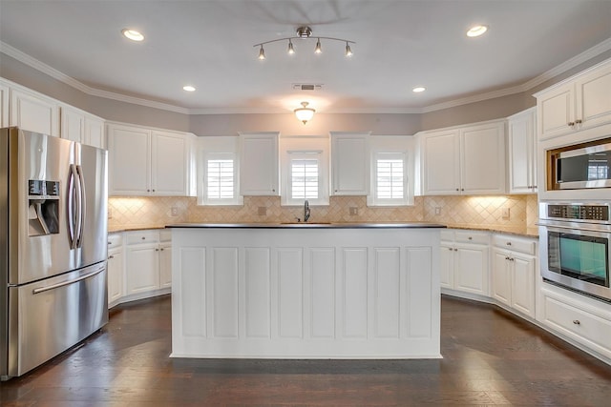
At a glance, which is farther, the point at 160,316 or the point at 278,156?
the point at 278,156

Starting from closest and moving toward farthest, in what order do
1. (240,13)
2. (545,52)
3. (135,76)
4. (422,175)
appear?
(240,13) < (545,52) < (135,76) < (422,175)

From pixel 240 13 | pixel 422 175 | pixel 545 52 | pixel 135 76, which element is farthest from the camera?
pixel 422 175

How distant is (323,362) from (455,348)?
119 centimetres

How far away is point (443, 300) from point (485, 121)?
2416 mm

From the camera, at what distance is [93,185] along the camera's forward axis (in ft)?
9.47

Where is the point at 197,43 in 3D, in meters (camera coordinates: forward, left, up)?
(2.76, 0.99, 1.46)

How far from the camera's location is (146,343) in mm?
2752

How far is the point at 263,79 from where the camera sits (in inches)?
141

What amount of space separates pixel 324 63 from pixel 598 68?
7.51ft

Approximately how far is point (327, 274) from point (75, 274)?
87.8 inches

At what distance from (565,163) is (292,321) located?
8.93 ft

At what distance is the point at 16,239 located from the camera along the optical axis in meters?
2.21

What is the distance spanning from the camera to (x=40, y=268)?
236 centimetres

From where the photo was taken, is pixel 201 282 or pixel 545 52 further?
pixel 545 52

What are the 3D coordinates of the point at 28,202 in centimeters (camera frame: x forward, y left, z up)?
(226, 207, 1)

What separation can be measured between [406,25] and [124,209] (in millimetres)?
4130

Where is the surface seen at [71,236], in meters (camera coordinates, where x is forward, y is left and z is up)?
(2.62, 2.03, -0.29)

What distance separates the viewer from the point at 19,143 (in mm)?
2221

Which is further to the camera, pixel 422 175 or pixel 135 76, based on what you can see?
pixel 422 175

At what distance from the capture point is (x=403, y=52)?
2.96m

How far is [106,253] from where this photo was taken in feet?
10.2

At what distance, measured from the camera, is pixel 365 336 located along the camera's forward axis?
8.00ft
